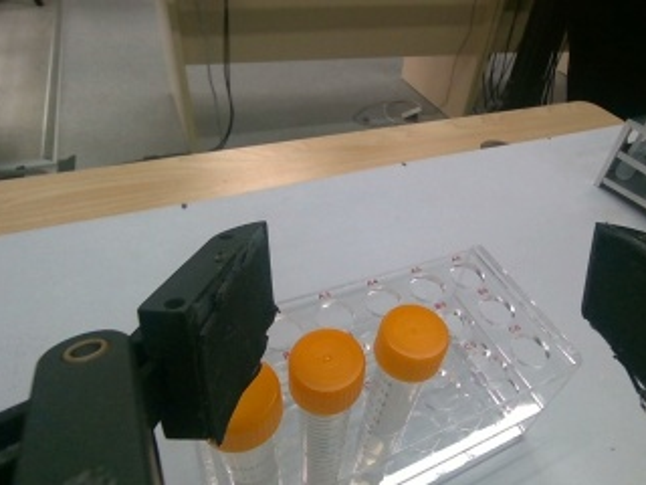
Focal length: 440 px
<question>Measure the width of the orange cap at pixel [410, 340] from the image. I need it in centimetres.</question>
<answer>approx. 1.9 cm</answer>
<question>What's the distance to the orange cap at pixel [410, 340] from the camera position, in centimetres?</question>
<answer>approx. 12.4 cm</answer>
